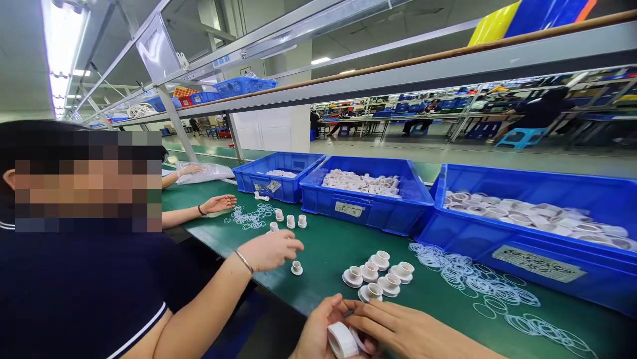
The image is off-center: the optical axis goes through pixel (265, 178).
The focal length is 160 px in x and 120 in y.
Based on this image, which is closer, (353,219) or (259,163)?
(353,219)

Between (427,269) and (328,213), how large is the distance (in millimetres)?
287

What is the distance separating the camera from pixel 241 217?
2.111 ft

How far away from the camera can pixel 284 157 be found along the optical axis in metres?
1.10

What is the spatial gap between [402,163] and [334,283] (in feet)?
2.38

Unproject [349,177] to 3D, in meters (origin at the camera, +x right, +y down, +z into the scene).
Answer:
(0.428, -0.009, 0.798)

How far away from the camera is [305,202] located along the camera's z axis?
1.995ft

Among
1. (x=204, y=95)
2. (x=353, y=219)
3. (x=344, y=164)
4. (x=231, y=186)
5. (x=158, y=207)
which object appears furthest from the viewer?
(x=231, y=186)

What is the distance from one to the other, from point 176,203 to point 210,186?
0.26 meters

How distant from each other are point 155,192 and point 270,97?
1.851ft

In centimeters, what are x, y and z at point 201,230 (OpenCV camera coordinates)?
(-25.0, 26.8, 60.4)

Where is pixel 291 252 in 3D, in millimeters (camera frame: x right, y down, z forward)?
(51, 194, 308)

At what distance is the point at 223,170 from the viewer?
1.07m

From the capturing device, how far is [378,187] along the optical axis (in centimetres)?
73.9

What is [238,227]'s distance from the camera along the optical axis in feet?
1.96

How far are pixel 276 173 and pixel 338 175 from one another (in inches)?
14.69

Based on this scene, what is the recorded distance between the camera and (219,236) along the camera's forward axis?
1.859ft

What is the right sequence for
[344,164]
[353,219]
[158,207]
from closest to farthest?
[158,207]
[353,219]
[344,164]

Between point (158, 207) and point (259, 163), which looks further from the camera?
point (259, 163)

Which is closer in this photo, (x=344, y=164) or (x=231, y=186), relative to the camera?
(x=344, y=164)

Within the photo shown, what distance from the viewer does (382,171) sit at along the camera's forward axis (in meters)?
0.82

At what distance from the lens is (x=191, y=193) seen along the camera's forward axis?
935 millimetres

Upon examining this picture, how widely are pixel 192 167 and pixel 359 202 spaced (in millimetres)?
946
